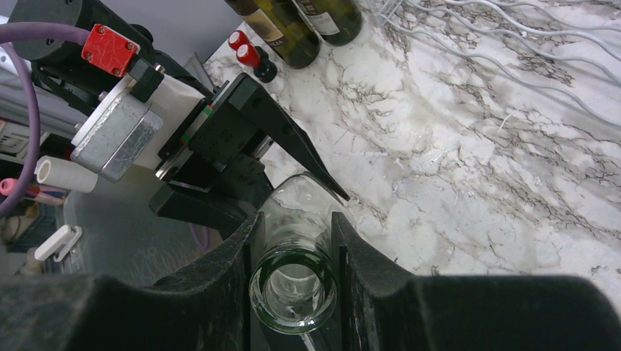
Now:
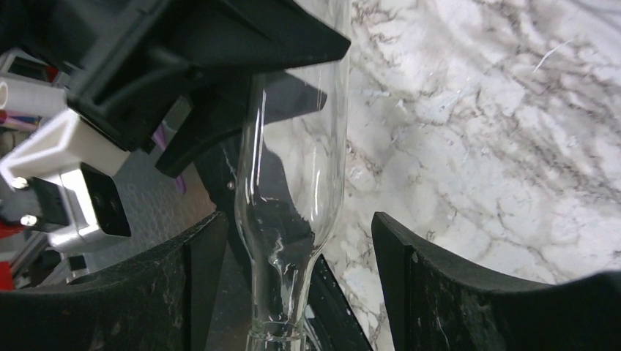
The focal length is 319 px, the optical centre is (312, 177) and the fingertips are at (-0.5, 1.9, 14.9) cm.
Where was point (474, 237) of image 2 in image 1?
[473, 267]
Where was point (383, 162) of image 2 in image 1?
[387, 209]
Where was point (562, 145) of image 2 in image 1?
[531, 184]
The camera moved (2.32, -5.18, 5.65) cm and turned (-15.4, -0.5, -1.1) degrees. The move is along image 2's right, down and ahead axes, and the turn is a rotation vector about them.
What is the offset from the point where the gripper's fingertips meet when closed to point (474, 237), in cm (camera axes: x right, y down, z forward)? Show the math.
In image 1: (473, 267)
Lens distortion: small
With the camera's turn undone = (473, 267) rotated by (15.4, 0.5, 1.1) degrees = (469, 182)
Parallax in y = 182 - 237 = -55 px
Pixels from centre = 182 - 177 = 5 px
Depth = (focal length * move down - pixels from centre * move ahead) / parallax = (319 * (-5.18) - 5 * 5.65) / (-55) = (-1652.42 - 28.25) / (-55) = -1680.67 / (-55) = 30.6 cm
Right of the camera: about 15.8 cm
Down from the camera: about 5.8 cm
From the fingertips = (right, down, depth) - fingertips = (15.8, 5.8, 30.6) - (-0.5, 1.9, 14.9) = (16.3, 3.9, 15.7) cm
Between the fingers? no
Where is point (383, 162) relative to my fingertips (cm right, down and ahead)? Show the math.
In image 1: (387, 209)
Lens distortion: small
With the camera's turn undone = (387, 209) rotated by (15.4, 0.5, 1.1) degrees = (391, 124)
Parallax in y = 124 - 162 = -38 px
Pixels from centre = 124 - 177 = -53 px
Depth = (focal length * move down - pixels from centre * move ahead) / parallax = (319 * (-5.18) - (-53) * 5.65) / (-38) = (-1652.42 - (-299.45)) / (-38) = -1352.97 / (-38) = 35.6 cm
Right of the camera = (x - centre x) * depth / focal length = (383 - 312) * 35.6 / 319 = 7.9 cm
Down from the camera = (y - centre y) * depth / focal length = (162 - 177) * 35.6 / 319 = -1.7 cm
From the fingertips = (right, down, depth) - fingertips = (7.9, -1.7, 35.6) - (-0.5, 1.9, 14.9) = (8.4, -3.6, 20.7) cm
Between the fingers? no
